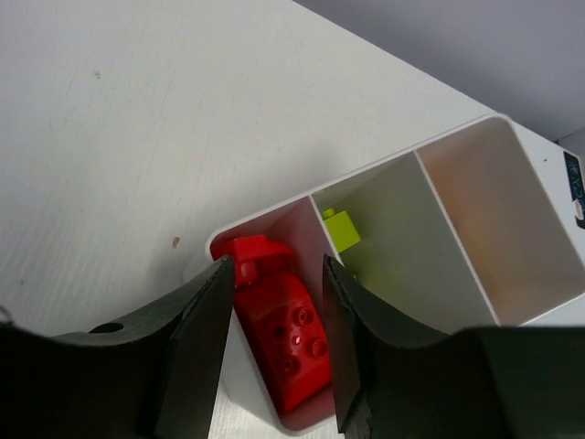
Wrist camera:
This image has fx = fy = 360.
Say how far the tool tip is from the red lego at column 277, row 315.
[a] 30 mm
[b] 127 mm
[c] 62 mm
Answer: a
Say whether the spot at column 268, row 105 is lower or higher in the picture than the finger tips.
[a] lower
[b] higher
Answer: b
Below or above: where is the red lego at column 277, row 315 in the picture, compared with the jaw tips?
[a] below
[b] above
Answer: a
